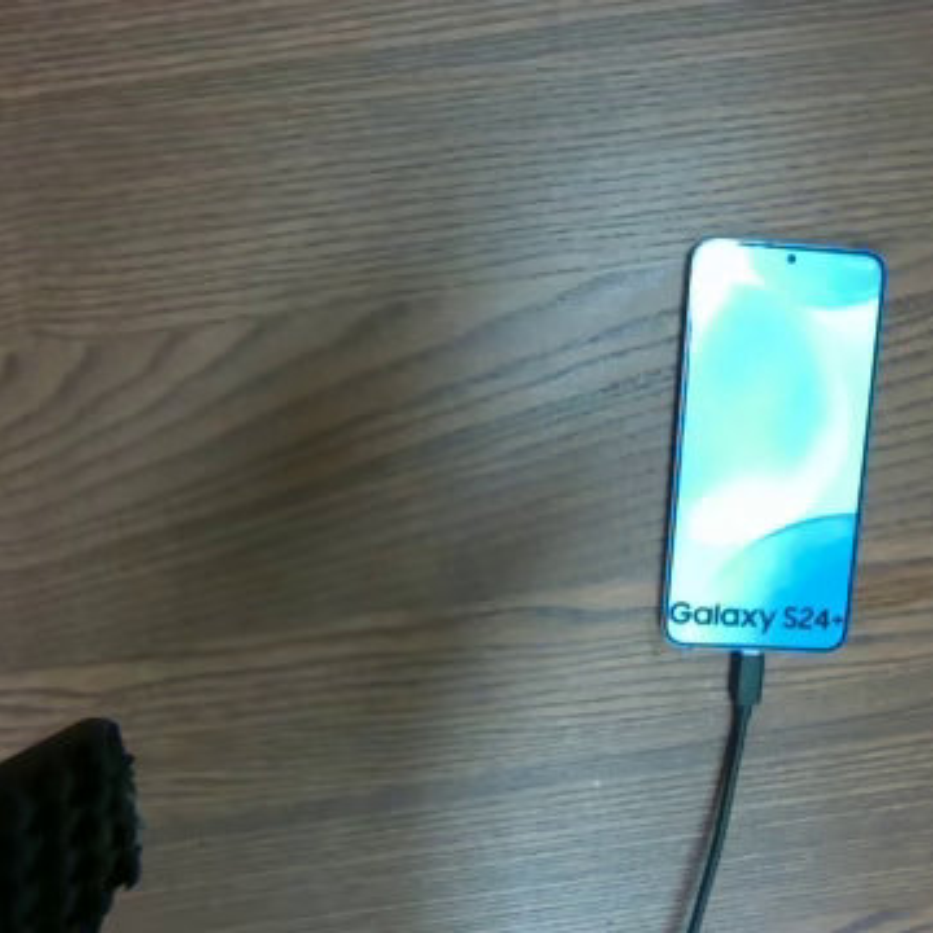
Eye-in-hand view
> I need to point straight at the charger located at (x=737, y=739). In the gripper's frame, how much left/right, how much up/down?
right by 8.2 cm and down by 18.0 cm
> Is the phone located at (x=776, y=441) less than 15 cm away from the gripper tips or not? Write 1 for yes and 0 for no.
0
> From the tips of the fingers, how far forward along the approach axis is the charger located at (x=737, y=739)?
19.1 cm
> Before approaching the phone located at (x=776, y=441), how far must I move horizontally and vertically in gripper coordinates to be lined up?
right by 9.2 cm and down by 6.2 cm
